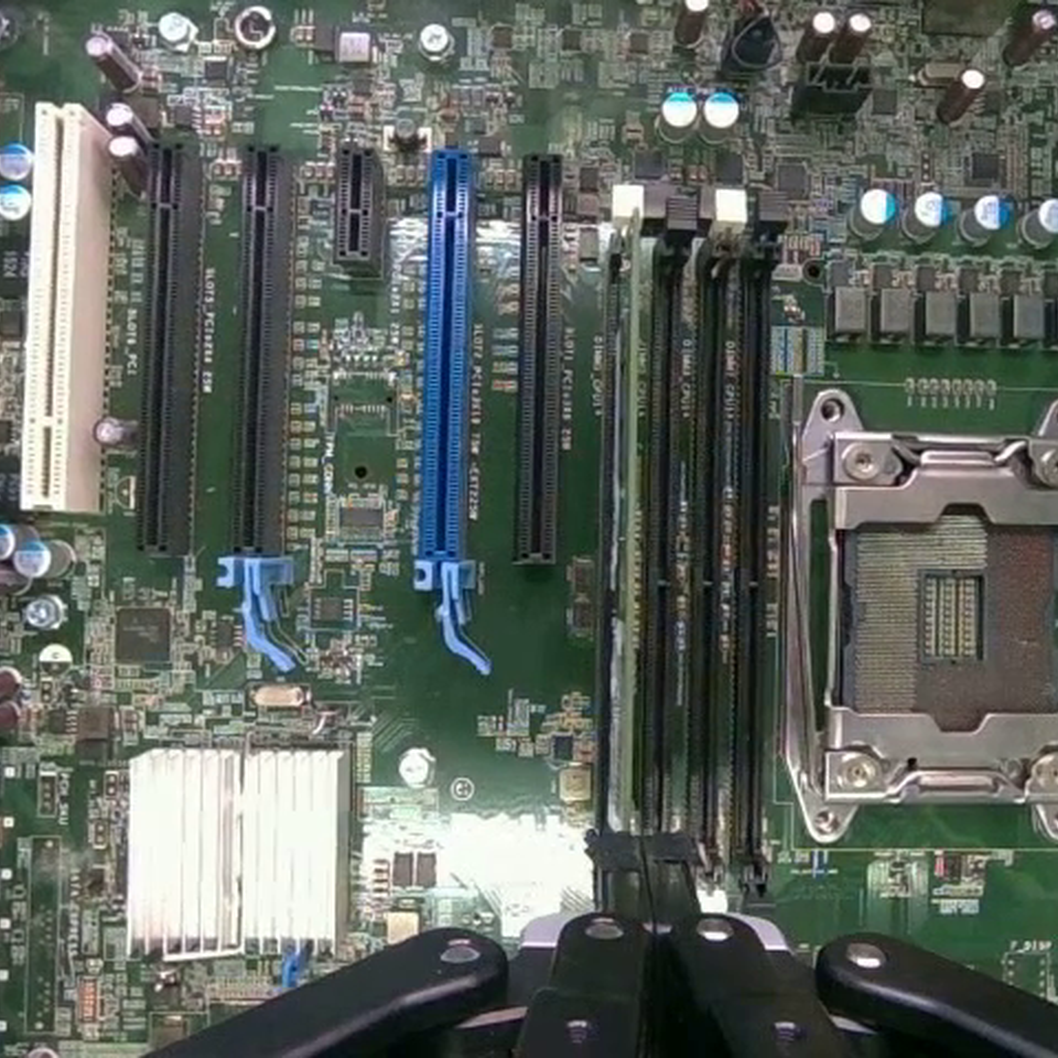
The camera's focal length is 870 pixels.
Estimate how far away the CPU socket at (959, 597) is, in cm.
20.0
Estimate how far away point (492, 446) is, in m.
0.20
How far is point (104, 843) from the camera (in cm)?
19.2
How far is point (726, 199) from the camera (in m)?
0.18
